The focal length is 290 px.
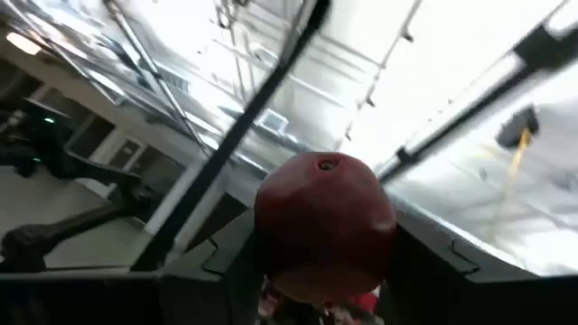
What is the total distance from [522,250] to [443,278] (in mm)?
5313

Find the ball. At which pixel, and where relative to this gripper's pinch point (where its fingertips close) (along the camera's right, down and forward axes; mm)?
(326, 225), offset (-1, -3, -34)

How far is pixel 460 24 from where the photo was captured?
2033 millimetres

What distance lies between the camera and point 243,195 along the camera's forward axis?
5.566 m

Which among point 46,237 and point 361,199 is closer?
point 361,199

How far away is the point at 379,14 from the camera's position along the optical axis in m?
2.328

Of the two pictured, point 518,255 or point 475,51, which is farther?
point 518,255

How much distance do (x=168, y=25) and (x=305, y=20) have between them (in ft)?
11.773

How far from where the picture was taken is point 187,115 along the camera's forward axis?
5520 mm

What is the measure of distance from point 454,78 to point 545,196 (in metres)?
1.778

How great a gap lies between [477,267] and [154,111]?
6.352 meters

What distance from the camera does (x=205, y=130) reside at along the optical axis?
227.63 inches

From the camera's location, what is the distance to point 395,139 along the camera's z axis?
11.770ft

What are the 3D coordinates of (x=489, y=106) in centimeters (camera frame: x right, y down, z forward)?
(131.0, -37.7, 189.9)

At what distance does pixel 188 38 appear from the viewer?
370.0 centimetres

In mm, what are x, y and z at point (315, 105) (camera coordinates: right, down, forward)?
(338, -788, 3896)

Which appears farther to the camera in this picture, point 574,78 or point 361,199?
point 574,78

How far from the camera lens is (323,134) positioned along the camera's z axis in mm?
4359
